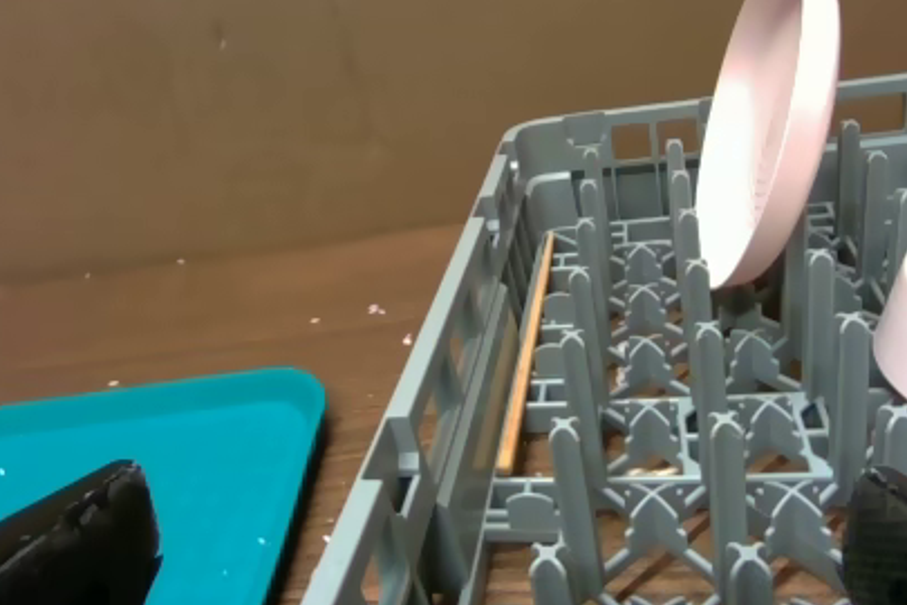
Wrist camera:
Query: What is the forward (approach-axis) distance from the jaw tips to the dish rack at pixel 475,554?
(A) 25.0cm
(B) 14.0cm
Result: (B) 14.0cm
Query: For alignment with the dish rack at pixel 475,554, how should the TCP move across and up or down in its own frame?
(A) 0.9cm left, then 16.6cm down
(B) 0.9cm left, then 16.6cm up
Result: (A) 0.9cm left, then 16.6cm down
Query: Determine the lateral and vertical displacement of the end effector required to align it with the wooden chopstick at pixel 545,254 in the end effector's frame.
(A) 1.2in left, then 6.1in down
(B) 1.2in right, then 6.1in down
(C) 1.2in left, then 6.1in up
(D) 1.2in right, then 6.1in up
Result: (B) 1.2in right, then 6.1in down
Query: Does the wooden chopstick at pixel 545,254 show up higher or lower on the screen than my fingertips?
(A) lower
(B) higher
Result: (B) higher
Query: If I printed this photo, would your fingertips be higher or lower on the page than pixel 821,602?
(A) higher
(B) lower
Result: (A) higher
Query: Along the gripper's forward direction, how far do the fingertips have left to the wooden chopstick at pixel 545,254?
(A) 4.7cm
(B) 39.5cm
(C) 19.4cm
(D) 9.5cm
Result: (B) 39.5cm
